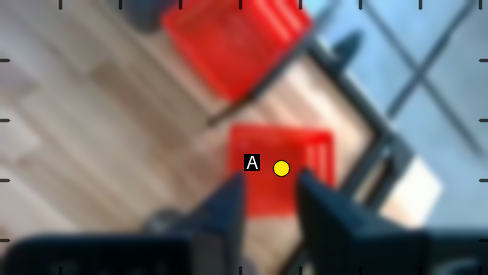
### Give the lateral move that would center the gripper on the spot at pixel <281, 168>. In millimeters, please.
40 mm right

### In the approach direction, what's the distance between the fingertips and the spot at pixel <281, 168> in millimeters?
about 249 mm

